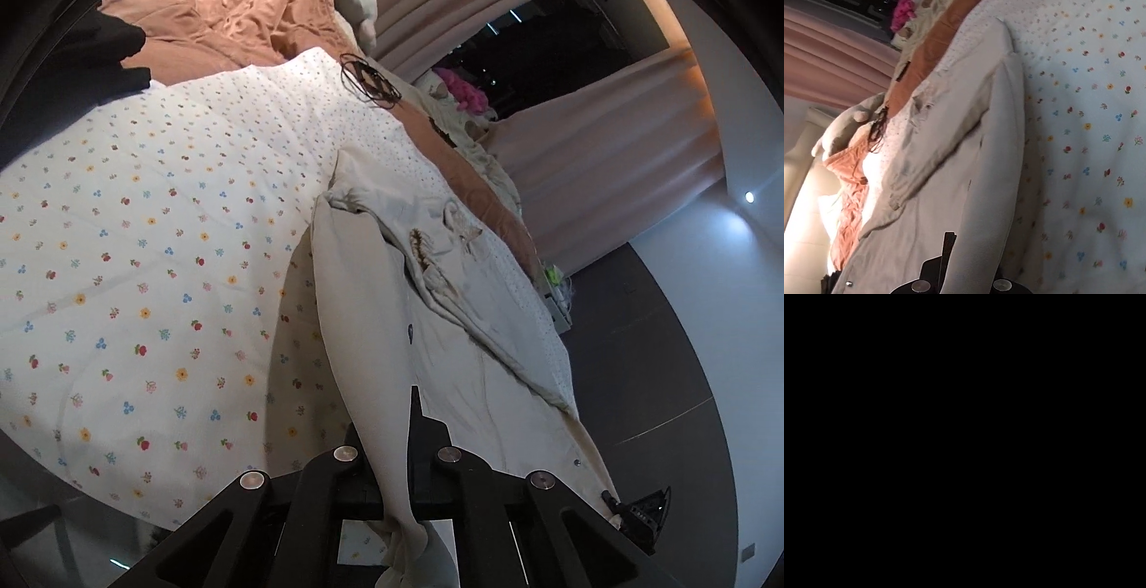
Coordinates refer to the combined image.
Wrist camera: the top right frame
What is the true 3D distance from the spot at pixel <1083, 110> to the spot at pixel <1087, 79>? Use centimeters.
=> Best guess: 3.9 centimeters.
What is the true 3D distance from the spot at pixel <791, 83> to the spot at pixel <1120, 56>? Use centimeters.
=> Best guess: 226.0 centimeters.
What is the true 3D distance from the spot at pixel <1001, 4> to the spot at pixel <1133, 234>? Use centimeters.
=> Best guess: 64.0 centimeters.
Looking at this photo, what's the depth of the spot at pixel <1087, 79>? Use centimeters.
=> It's about 21.9 centimeters away.
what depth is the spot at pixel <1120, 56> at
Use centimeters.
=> Around 18.9 centimeters.
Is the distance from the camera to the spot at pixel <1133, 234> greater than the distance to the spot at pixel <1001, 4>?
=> no
